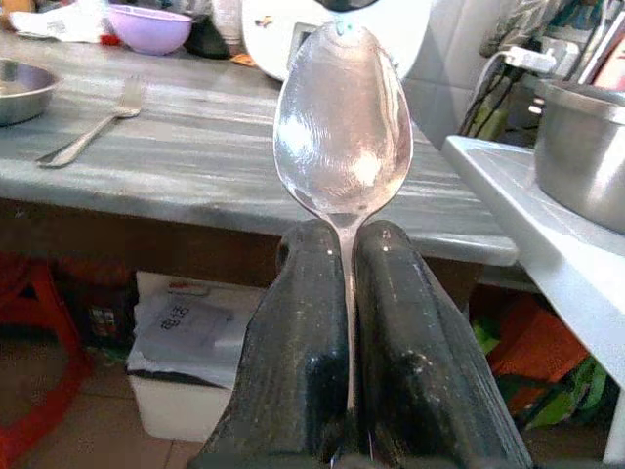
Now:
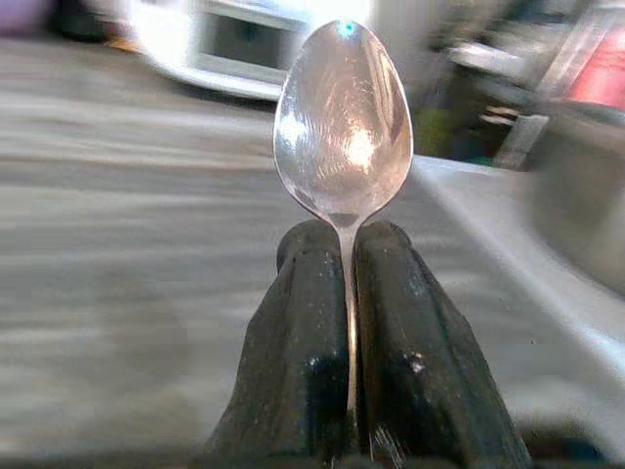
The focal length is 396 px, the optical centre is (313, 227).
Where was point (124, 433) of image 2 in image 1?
[200, 200]
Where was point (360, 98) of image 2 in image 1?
moved
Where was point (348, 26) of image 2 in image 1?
moved
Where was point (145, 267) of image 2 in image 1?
[216, 147]
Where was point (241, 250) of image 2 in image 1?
hidden
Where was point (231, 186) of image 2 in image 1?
hidden
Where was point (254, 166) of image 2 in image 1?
hidden
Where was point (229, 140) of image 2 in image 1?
hidden
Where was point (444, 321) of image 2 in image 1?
on the gripper
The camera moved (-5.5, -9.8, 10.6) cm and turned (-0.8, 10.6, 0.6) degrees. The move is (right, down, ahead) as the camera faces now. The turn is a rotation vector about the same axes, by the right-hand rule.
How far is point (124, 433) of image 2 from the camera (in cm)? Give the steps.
Same point in image 1: (200, 200)
Lens distortion: small
Without the rotation = (200, 200) rotated by (0.8, -10.6, -0.6) degrees = (115, 194)
Shift in y = 194 - 433 = -239 px
Pixels from centre = 194 - 227 = -33 px
Depth = (focal length * move down - pixels from centre * move ahead) / shift = (396 * (-9.8) - (-33) * 10.6) / (-239) = (-3880.8 - (-349.8)) / (-239) = -3531 / (-239) = 14.8 cm
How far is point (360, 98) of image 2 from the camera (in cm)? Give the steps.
Same point in image 1: it moved, so can't triangulate
Estimated depth: about 11.7 cm
